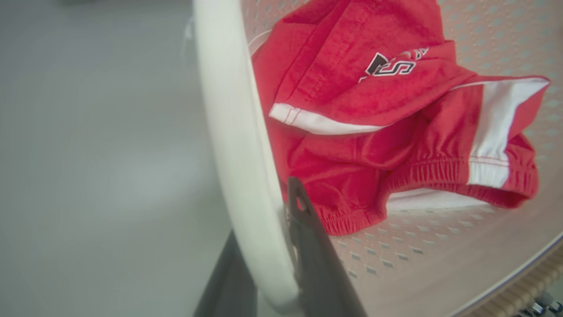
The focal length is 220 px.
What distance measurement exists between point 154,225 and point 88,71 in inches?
5.89

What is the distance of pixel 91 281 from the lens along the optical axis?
0.186 metres

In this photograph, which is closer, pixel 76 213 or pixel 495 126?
pixel 495 126

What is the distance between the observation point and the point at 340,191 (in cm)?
18.7

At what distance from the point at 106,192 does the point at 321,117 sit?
0.198 metres

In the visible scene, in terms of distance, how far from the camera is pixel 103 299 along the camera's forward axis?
189 mm

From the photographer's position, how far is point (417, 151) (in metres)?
0.157

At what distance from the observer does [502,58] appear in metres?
0.219

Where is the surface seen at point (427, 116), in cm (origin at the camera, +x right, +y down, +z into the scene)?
(10.7, -3.8, 15.7)

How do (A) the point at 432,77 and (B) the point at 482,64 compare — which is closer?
(A) the point at 432,77

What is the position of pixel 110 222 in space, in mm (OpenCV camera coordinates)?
(-155, 48, 189)

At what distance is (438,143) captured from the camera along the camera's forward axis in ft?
0.482

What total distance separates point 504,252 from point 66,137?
0.345m

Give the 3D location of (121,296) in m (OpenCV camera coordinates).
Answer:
(-0.148, 0.117, 0.192)

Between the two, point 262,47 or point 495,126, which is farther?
point 262,47

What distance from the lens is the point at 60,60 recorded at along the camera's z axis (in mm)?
177

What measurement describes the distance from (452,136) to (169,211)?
9.29 inches

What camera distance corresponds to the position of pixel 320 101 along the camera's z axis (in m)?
0.170

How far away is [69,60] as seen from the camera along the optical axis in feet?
0.586

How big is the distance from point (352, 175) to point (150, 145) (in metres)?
0.186

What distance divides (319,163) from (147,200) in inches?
6.32
